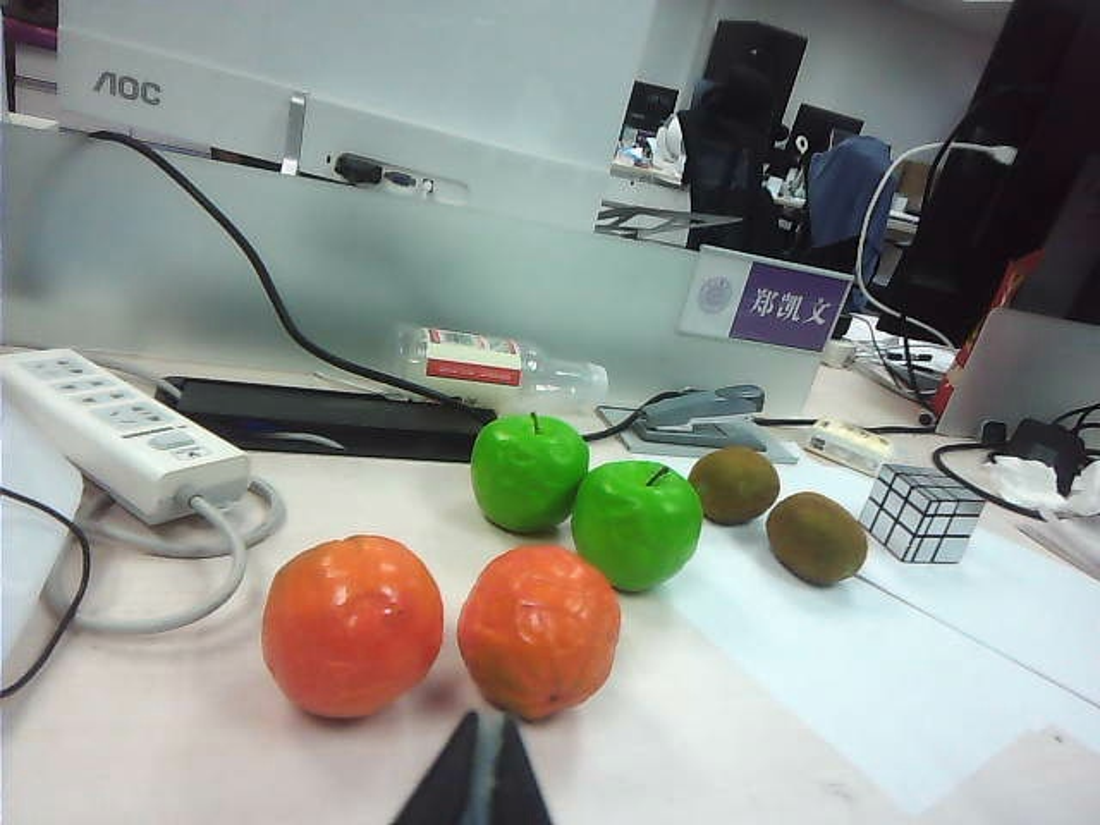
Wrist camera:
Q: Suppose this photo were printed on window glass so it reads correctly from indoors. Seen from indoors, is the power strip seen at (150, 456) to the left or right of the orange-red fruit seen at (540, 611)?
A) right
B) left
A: B)
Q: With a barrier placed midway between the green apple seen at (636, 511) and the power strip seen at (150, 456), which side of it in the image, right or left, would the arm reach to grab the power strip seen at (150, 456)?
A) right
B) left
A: B)
